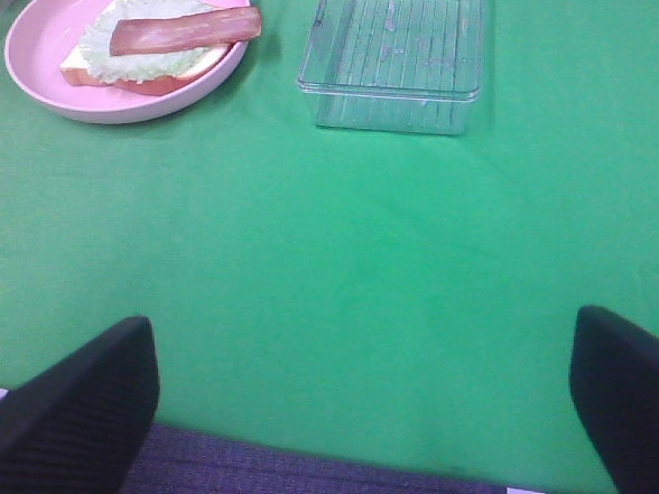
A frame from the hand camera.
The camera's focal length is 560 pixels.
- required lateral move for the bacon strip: Left
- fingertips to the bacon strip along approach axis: 14.4 inches
